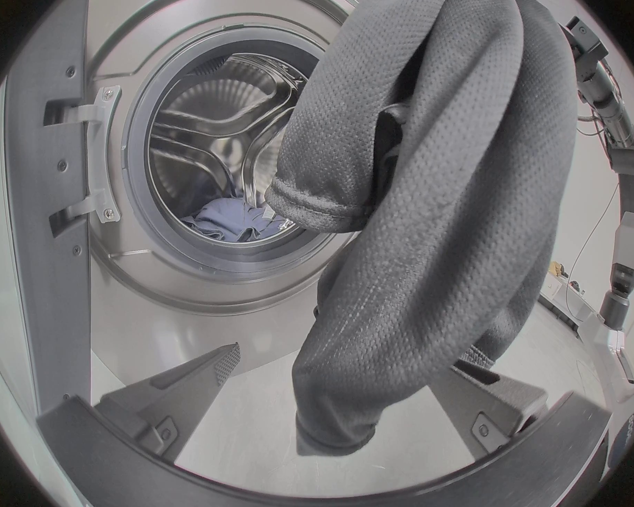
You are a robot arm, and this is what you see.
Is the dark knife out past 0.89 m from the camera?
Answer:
not in this picture
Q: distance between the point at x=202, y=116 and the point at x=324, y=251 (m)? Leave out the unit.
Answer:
0.423
